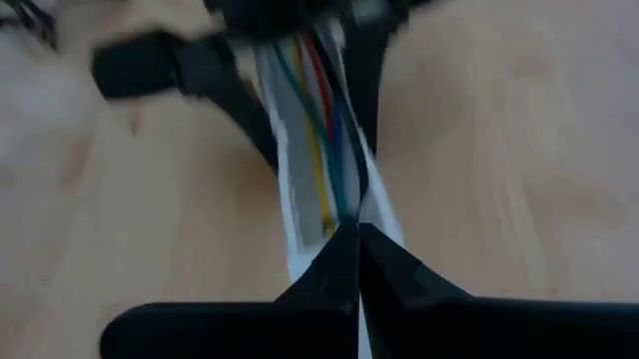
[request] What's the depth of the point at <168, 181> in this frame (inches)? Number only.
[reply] 10
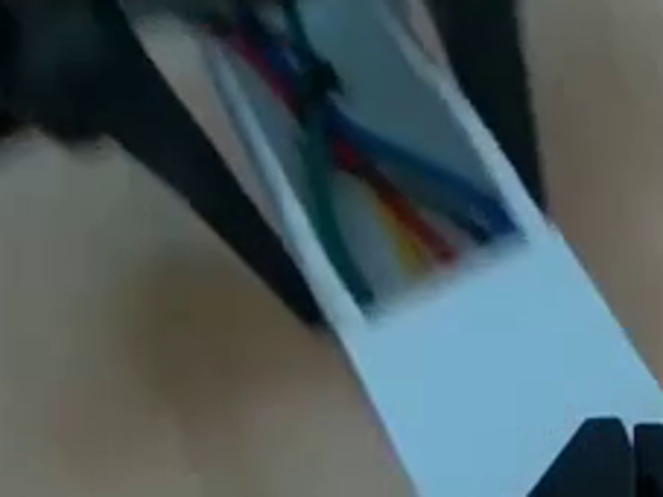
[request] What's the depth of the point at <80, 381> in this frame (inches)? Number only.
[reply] 11
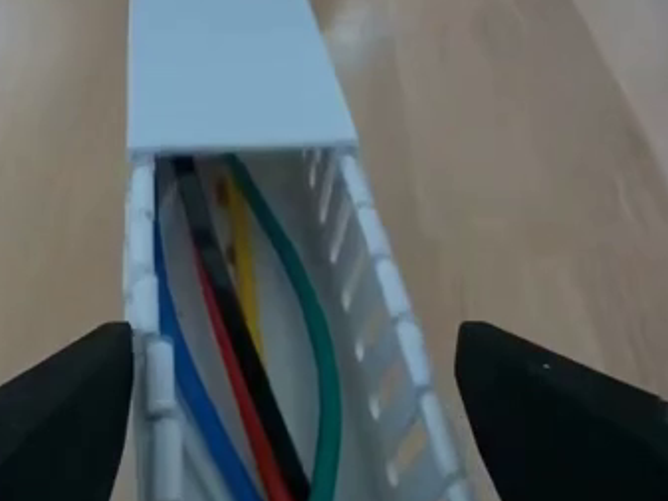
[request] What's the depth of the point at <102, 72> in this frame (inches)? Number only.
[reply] 9
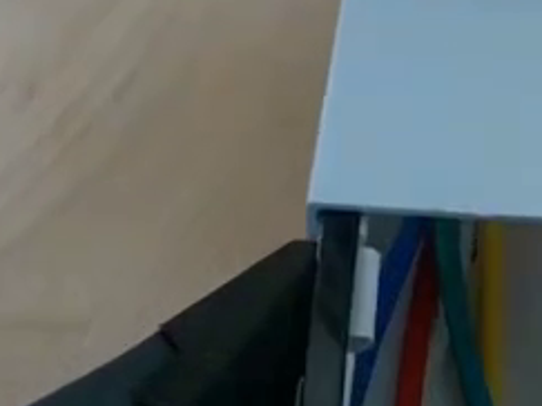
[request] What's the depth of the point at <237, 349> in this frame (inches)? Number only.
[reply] 3
